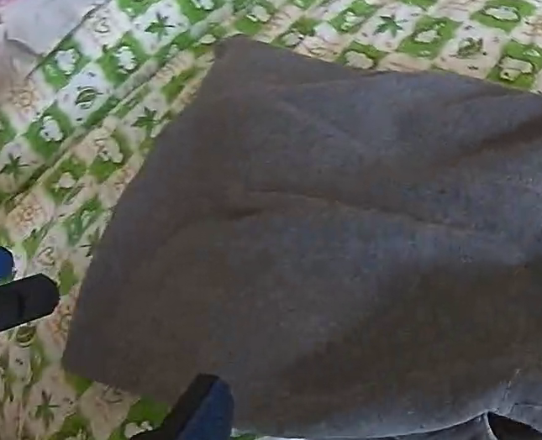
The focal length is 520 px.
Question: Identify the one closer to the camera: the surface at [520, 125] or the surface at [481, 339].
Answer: The surface at [481, 339], by the look of it.

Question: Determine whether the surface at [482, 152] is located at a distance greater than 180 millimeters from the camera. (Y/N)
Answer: Y

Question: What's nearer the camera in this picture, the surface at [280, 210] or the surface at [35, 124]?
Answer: Closer: the surface at [280, 210]

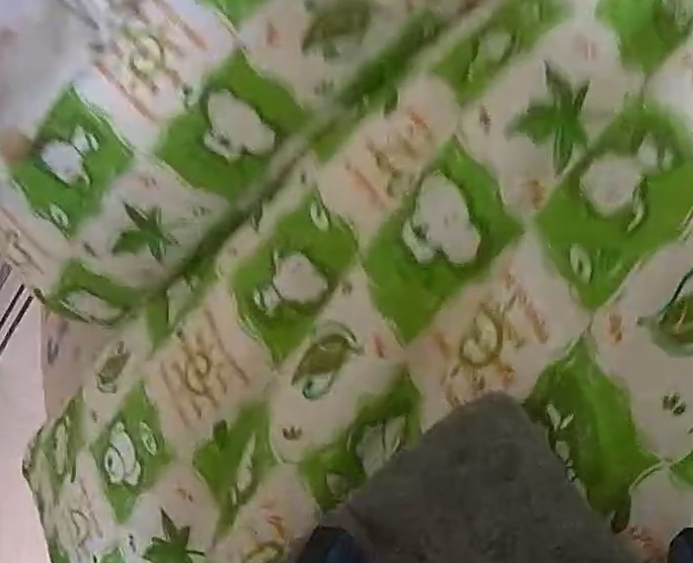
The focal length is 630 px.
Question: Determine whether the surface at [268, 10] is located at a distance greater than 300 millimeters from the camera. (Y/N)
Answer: N

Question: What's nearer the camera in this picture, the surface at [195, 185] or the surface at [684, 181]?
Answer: Closer: the surface at [684, 181]

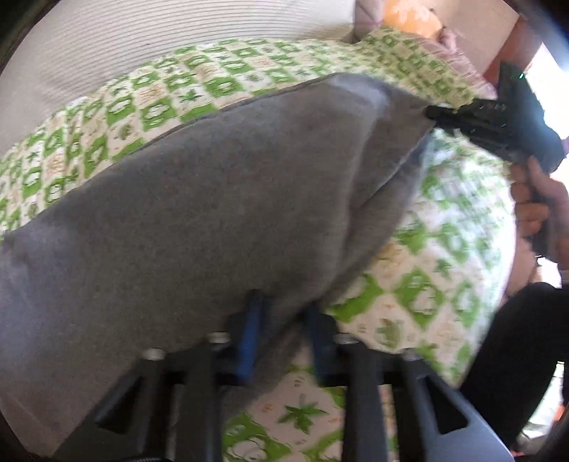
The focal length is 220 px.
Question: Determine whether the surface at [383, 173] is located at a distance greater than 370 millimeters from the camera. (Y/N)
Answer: N

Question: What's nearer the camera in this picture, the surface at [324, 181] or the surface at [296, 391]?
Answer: Closer: the surface at [296, 391]

